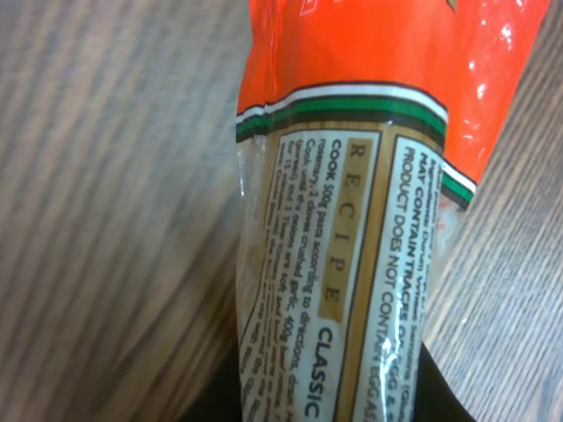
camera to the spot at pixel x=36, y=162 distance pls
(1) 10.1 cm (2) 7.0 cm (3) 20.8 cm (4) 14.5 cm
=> 4
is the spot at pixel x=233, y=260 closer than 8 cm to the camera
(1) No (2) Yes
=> 1
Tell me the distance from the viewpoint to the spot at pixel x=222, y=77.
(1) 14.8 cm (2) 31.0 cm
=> 1
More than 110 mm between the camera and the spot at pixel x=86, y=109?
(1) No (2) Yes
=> 2
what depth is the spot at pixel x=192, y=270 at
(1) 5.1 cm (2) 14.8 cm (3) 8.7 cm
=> 2
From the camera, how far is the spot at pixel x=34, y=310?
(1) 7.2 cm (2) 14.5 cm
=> 2
